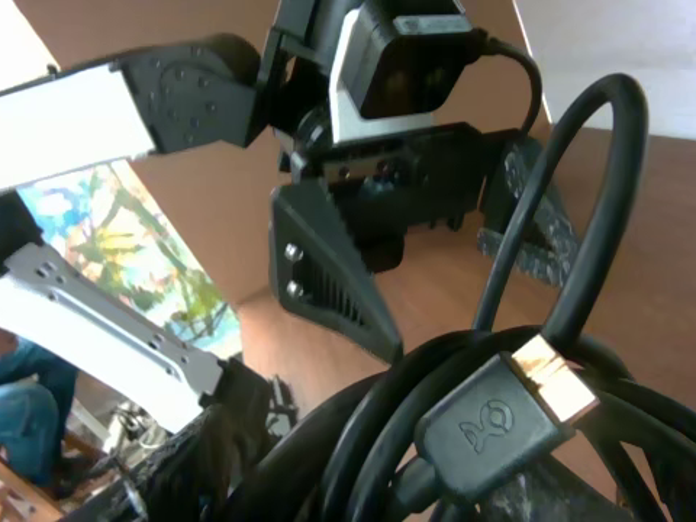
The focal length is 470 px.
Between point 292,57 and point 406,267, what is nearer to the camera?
point 292,57

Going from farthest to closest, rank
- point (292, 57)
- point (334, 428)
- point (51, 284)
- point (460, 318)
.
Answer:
point (460, 318) → point (51, 284) → point (292, 57) → point (334, 428)

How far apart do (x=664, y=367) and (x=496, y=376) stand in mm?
453

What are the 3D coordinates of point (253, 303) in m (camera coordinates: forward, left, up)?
(0.971, 0.194, -0.088)

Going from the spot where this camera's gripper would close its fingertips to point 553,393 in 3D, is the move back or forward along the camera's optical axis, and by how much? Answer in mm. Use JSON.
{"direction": "back", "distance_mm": 19}

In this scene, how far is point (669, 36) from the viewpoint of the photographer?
2.225 feet

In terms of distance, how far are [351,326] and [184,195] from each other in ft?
2.583

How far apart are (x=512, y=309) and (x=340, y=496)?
0.553m

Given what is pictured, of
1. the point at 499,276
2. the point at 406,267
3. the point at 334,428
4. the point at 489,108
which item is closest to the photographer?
the point at 334,428

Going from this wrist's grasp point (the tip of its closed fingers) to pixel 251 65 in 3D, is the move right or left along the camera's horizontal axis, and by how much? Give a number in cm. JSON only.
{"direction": "left", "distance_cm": 5.9}

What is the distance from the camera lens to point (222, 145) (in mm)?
884

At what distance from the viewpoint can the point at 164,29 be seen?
0.779 metres

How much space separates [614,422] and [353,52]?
155mm

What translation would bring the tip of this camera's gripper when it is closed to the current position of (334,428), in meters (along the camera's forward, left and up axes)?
(-0.003, 0.004, 0.002)

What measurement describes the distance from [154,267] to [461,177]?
252.9cm

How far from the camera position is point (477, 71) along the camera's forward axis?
0.970m

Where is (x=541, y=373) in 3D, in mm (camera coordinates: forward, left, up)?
(78, -33, -19)

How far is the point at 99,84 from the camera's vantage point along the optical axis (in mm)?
275

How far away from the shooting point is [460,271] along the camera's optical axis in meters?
0.722

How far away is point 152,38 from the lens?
779 mm

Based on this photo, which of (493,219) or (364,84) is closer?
(364,84)

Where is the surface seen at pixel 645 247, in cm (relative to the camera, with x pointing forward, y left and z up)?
(57.9, -37.3, 1.7)

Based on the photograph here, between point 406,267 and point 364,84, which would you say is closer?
point 364,84

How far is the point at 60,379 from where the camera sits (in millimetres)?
1633

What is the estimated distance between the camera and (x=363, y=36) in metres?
0.176

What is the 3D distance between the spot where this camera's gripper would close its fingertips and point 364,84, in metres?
0.136

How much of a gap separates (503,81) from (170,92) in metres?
0.890
